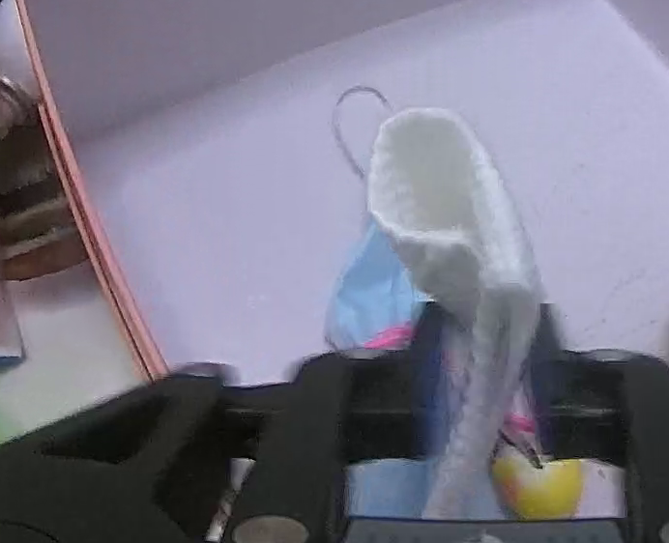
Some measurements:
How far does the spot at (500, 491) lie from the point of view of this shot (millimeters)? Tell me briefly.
From the lens, the spot at (500, 491) is about 247 millimeters away.
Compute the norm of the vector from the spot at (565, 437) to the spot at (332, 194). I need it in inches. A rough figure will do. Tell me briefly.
The spot at (565, 437) and the spot at (332, 194) are 9 inches apart.
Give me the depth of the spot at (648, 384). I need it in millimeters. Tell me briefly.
The spot at (648, 384) lies at roughly 94 millimeters from the camera.
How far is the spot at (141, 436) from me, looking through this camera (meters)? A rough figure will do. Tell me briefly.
The spot at (141, 436) sits 0.09 meters from the camera.
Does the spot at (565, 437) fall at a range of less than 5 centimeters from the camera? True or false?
false
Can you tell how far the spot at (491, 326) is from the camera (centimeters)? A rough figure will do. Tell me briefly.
In this image, the depth of the spot at (491, 326) is roughly 12 centimeters.
